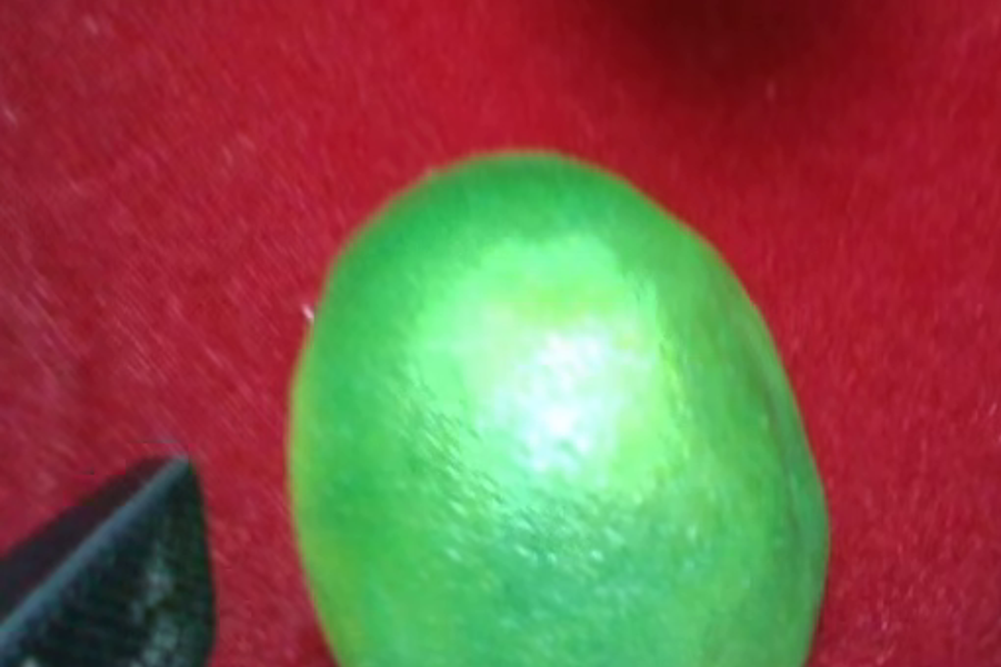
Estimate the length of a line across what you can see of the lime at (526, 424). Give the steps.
Physical size ≈ 6.1 cm
Edges: (291, 424), (799, 424)
Size in the image = 799 - 291 = 508 px
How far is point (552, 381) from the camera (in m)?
0.127
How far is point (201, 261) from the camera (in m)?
0.181
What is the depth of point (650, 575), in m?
0.125
